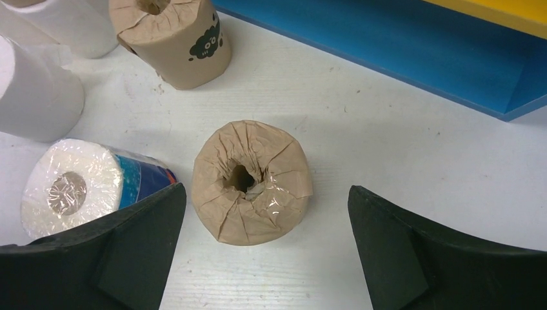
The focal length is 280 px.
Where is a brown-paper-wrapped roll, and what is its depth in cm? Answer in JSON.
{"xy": [251, 182], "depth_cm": 27.0}
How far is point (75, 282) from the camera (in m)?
0.06
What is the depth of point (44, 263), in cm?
5.6
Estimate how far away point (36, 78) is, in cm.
32.8
